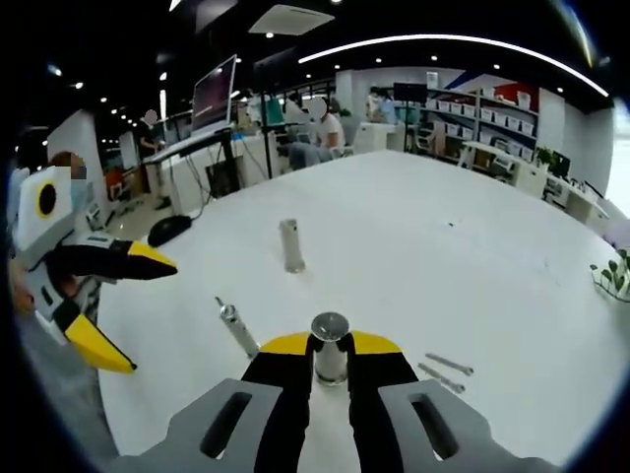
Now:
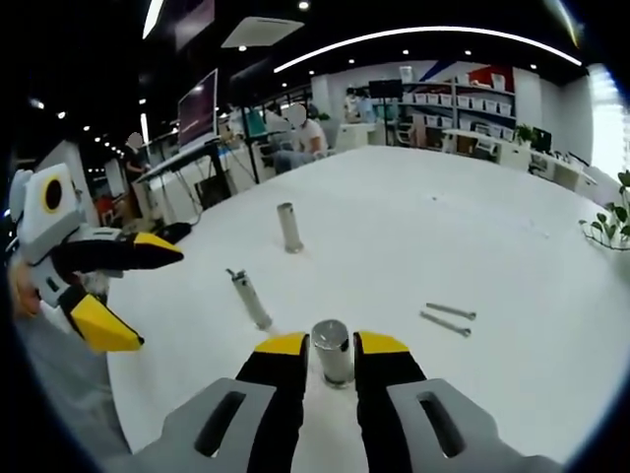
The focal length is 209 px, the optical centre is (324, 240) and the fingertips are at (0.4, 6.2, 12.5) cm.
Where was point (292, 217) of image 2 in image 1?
[296, 235]
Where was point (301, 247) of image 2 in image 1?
[303, 267]
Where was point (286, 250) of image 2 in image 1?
[287, 269]
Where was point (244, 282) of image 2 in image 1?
[233, 319]
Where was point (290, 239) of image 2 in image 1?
[292, 258]
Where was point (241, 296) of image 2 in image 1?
[231, 330]
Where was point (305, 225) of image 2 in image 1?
[309, 239]
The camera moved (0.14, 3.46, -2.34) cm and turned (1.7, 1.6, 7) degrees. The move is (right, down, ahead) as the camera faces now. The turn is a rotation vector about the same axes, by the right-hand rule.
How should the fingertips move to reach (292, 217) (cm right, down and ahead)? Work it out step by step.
In image 1: (296, 235)
Lens distortion: small
Corrected for the turn = (296, 235) rotated by (-1.7, -1.6, -7) degrees = (290, 245)
Shift in y = 245 - 217 = 28 px
Pixels from centre = 245 - 240 = 5 px
Depth = (focal length × move down - pixels from centre × move ahead) / shift = (209 × 3.46 - 5 × (-2.34)) / 28 = (723.14 - (-11.7)) / 28 = 734.84 / 28 = 26.2 cm
Right of the camera = (x - centre x) × depth / focal length = (292 - 324) × 26.2 / 209 = -4.0 cm
Down from the camera = (y - centre y) × depth / focal length = (217 - 240) × 26.2 / 209 = -2.9 cm
Offset = (right, down, depth) - fingertips = (-4.0, -2.9, 26.2) - (0.4, 6.2, 12.5) = (-4.4, -9.1, 13.7) cm
If I closed now, would that point be between the fingertips? no
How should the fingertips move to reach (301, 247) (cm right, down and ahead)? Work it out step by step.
In image 1: (303, 267)
Lens distortion: small
Corrected for the turn = (303, 267) rotated by (-1.7, -1.6, -7) degrees = (301, 276)
Shift in y = 276 - 247 = 29 px
Pixels from centre = 276 - 240 = 36 px
Depth = (focal length × move down - pixels from centre × move ahead) / shift = (209 × 3.46 - 36 × (-2.34)) / 29 = (723.14 - (-84.24)) / 29 = 807.38 / 29 = 27.8 cm
Right of the camera = (x - centre x) × depth / focal length = (301 - 324) × 27.8 / 209 = -3.1 cm
Down from the camera = (y - centre y) × depth / focal length = (247 - 240) × 27.8 / 209 = 0.9 cm
Offset = (right, down, depth) - fingertips = (-3.1, 0.9, 27.8) - (0.4, 6.2, 12.5) = (-3.5, -5.3, 15.3) cm
If I closed now, would that point be between the fingertips? no
